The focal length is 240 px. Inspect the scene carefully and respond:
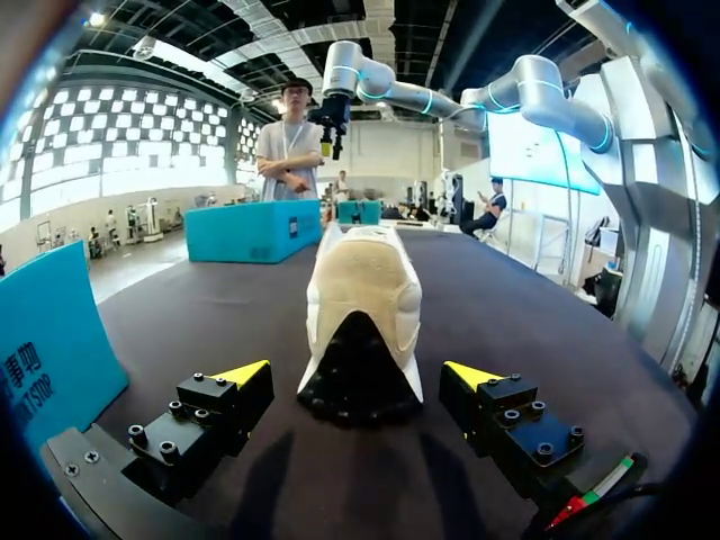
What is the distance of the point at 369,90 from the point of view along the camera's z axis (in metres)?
0.56

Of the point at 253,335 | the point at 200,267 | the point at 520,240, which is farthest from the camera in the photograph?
the point at 520,240

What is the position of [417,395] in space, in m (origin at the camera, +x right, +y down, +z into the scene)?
(0.042, 0.084, 0.148)

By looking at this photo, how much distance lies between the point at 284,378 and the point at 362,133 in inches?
282.32

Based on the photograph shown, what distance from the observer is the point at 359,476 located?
0.10 metres

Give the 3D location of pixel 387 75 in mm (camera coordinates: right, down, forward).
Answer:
(87, -585, 512)

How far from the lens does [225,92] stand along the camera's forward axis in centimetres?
440.6

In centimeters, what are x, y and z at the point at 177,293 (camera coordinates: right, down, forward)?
(-32.5, 3.2, 33.7)

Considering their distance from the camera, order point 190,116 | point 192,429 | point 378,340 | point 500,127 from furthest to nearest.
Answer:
point 190,116, point 500,127, point 378,340, point 192,429

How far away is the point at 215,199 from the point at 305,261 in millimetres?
7109

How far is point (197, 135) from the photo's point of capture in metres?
4.78

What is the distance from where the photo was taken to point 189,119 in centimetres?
433.7

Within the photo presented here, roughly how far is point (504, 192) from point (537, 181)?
73.10 inches

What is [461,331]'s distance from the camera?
0.832ft

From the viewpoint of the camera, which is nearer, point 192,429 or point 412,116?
point 192,429

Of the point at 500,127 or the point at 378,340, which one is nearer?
the point at 378,340

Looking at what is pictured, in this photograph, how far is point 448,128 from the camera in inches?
193.98

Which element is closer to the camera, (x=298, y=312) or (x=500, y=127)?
(x=298, y=312)

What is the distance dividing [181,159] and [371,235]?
7.37 meters

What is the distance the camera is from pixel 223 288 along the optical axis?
369mm

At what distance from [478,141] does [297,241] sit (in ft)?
20.77

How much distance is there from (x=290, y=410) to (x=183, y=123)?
25.052ft

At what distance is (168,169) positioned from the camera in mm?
4372
